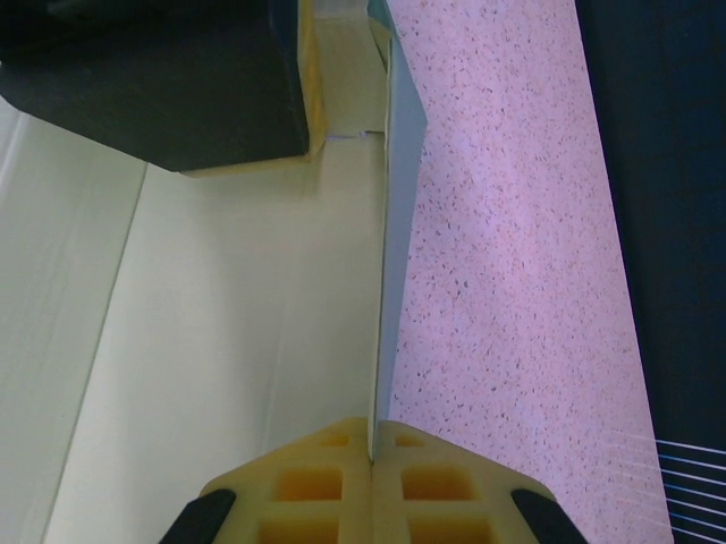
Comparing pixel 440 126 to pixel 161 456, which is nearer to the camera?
pixel 161 456

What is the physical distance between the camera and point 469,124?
0.943ft

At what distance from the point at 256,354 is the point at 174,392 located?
3.0cm

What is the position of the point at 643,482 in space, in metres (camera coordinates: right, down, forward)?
(0.281, 0.207, 0.442)

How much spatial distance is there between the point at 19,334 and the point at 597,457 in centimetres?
41.4

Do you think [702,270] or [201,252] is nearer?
[201,252]

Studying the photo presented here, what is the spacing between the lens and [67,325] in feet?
0.456

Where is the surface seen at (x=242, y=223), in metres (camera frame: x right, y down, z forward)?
(-0.044, -0.019, 0.161)

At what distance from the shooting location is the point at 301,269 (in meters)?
0.159

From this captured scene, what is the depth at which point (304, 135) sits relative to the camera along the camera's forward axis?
0.292 feet

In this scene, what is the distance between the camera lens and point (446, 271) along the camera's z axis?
26.3 cm

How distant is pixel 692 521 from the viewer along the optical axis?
488 millimetres

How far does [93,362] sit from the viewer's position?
145 mm

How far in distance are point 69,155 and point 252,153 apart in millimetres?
84

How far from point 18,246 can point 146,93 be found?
87 mm

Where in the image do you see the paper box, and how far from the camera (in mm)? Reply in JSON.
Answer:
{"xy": [228, 295], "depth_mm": 156}

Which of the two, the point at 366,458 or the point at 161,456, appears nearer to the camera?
the point at 366,458

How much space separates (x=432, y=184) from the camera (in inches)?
10.23
